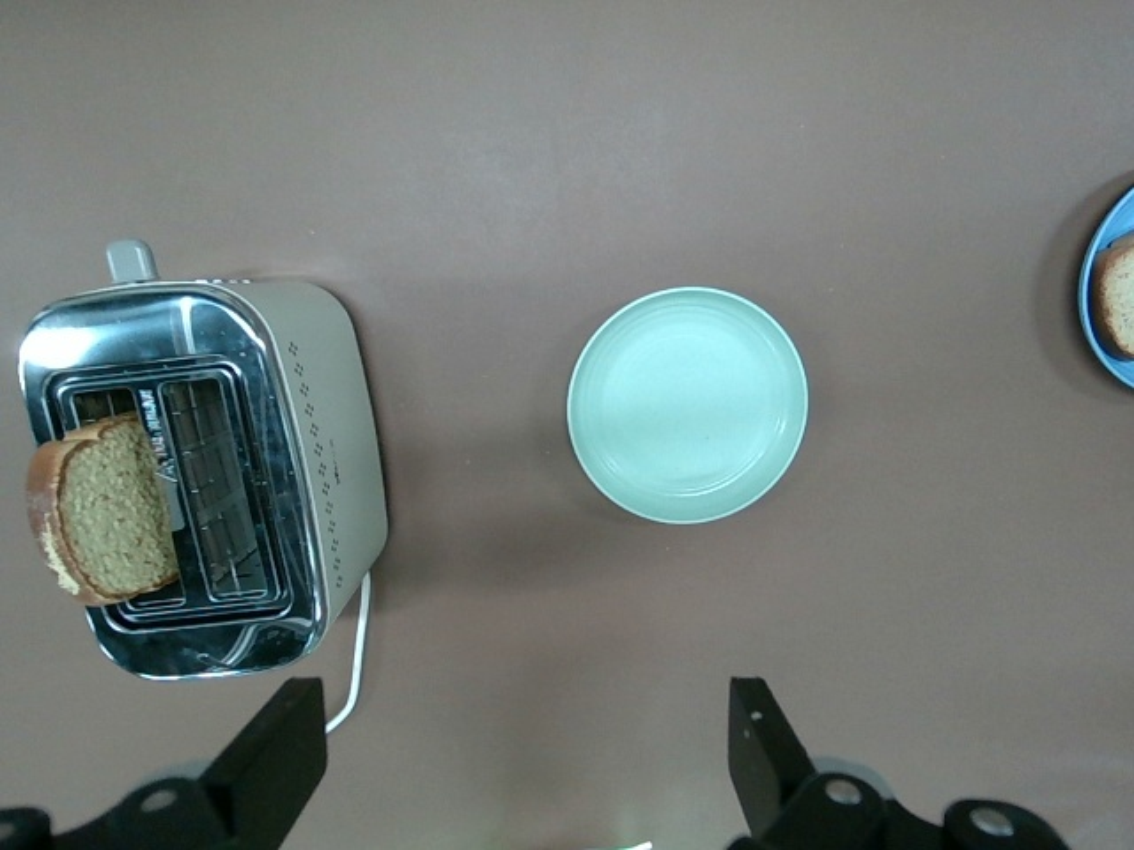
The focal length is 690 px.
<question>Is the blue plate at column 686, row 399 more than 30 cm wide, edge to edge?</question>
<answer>nope</answer>
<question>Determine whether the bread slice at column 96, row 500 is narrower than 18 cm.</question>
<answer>yep</answer>
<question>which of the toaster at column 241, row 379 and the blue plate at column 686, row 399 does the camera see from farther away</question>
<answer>blue plate</answer>
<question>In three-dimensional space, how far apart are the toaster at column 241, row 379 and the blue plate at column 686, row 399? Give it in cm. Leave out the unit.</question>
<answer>34.4</answer>
